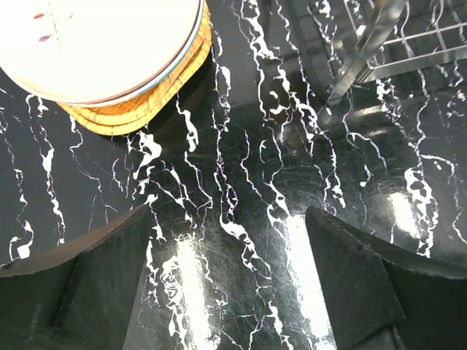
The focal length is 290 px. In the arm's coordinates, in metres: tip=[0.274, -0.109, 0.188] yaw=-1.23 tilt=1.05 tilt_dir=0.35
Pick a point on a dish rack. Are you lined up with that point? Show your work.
Dish rack: pixel (380, 25)
Spot straight below the gripper: (235, 223)
Error right in the image ≈ 0.110 m
Error up in the image ≈ 0.143 m
Image right, in the arm's axes = (cos(yaw), sin(yaw)) = (cos(-1.23), sin(-1.23)) = (0.334, -0.942)
Image up, in the arm's axes = (-sin(yaw), cos(yaw)) = (0.942, 0.334)
Move = error right × image right + error up × image up = 0.110 × (0.334, -0.942) + 0.143 × (0.942, 0.334) = (0.171, -0.056) m
Target = tip + move = (0.274, -0.109) + (0.171, -0.056) = (0.445, -0.165) m
Length of the move = √(0.171² + (-0.056)²) = 0.180 m
Lined up (within 0.02 m)? 0.180 ≥ 0.02, so no
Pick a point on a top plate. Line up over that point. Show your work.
Top plate: pixel (76, 51)
Spot straight below the gripper: (235, 223)
Error right in the image ≈ -0.151 m
Error up in the image ≈ 0.158 m
Image right, in the arm's axes = (cos(yaw), sin(yaw)) = (cos(-1.23), sin(-1.23)) = (0.334, -0.942)
Image up, in the arm's axes = (-sin(yaw), cos(yaw)) = (0.942, 0.334)
Move = error right × image right + error up × image up = -0.151 × (0.334, -0.942) + 0.158 × (0.942, 0.334) = (0.098, 0.195) m
Target = tip + move = (0.274, -0.109) + (0.098, 0.195) = (0.372, 0.086) m
Length of the move = √(0.098² + 0.195²) = 0.218 m
Lined up already (within 0.02 m)? 0.218 ≥ 0.02, so no
